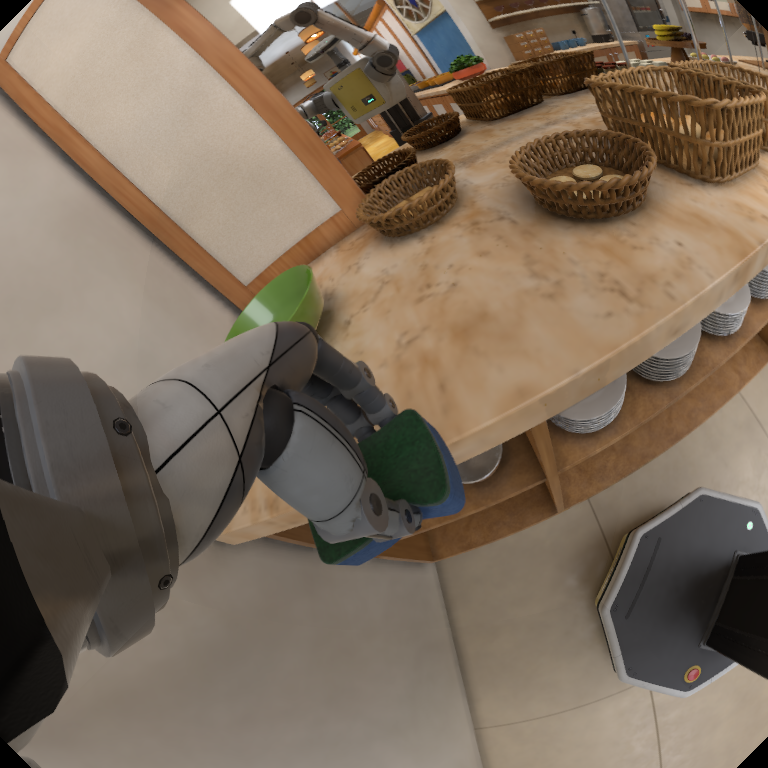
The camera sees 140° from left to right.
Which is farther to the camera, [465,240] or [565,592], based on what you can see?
[565,592]

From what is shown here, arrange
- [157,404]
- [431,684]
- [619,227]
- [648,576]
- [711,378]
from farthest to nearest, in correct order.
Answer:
[711,378]
[431,684]
[648,576]
[619,227]
[157,404]

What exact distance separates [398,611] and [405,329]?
0.75 meters

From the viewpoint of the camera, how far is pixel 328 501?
9.2 cm

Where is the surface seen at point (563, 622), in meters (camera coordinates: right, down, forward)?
(0.565, 0.751, 0.673)

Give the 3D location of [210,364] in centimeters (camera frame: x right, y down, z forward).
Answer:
(-4.5, -0.5, 7.3)

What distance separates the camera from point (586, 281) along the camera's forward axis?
0.26m

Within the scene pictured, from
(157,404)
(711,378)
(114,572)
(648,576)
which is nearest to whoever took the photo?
(114,572)

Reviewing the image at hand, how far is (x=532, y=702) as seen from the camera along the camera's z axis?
546 mm

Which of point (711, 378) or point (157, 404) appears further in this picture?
point (711, 378)

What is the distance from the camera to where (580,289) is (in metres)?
0.26

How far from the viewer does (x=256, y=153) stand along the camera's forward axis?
479 mm

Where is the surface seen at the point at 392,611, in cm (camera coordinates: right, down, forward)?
(2.2, 59.6, 67.4)

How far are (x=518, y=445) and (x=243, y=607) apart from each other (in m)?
0.60

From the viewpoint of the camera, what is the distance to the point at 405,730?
16.20 inches

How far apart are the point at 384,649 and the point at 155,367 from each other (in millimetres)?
784

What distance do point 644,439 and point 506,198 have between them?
2.777 ft

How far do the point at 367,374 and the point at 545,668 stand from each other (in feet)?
3.70

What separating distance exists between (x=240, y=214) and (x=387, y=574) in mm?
968

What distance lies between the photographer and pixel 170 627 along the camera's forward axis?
257 millimetres

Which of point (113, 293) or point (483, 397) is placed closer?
point (483, 397)

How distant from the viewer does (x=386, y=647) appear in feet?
1.87

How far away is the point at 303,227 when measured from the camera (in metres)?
0.63
